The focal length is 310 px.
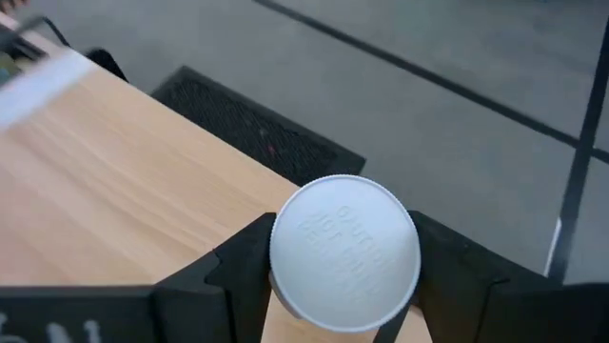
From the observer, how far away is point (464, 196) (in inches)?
52.03

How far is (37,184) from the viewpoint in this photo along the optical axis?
9.62 inches

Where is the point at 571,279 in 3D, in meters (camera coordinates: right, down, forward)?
(1.018, 0.411, 1.176)

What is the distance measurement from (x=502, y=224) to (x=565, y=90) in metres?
0.989

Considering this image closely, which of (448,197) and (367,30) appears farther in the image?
(367,30)

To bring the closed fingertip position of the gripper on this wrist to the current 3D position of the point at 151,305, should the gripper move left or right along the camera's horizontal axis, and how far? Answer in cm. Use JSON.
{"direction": "left", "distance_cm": 3.0}

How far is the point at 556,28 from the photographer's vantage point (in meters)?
1.939

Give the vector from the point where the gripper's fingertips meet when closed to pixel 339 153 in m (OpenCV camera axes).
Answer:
(0.064, -0.066, 0.634)

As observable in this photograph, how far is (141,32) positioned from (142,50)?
0.472 ft

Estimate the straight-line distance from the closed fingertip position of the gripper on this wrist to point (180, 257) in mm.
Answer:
161

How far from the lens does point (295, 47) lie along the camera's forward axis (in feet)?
5.592

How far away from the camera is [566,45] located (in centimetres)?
186.2

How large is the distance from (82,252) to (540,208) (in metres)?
1.603

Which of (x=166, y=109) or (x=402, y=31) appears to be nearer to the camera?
(x=166, y=109)

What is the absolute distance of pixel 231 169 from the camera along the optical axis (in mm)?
260

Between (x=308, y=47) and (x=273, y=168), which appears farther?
(x=308, y=47)

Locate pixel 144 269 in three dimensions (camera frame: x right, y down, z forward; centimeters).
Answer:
(-11.8, 6.9, 21.8)

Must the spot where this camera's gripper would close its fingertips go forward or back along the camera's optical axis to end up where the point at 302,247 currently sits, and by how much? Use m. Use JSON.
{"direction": "back", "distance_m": 0.027}

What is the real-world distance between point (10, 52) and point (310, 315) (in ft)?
2.185

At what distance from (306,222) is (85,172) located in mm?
250

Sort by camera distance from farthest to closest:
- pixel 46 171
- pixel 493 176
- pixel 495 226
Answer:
pixel 493 176 → pixel 495 226 → pixel 46 171

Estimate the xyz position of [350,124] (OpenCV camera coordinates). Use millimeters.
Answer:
(202, -234, 1470)

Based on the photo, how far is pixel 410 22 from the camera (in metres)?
1.882

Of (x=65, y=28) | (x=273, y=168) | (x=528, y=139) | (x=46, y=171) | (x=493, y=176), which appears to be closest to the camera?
(x=46, y=171)

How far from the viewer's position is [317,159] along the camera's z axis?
28.88 inches

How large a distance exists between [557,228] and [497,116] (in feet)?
1.945

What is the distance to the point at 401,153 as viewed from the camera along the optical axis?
1.408 meters
